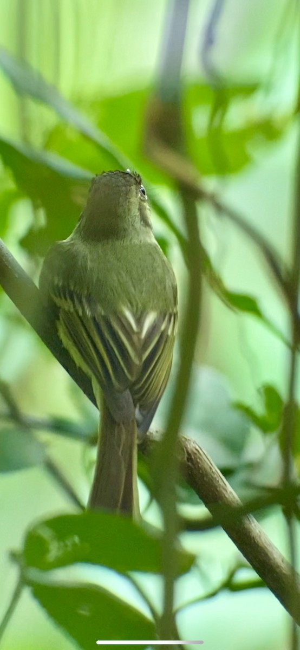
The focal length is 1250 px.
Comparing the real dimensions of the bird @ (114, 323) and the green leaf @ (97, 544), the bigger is the bird.
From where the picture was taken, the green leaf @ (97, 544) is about 35 cm away.
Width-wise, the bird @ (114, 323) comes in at 4 cm.
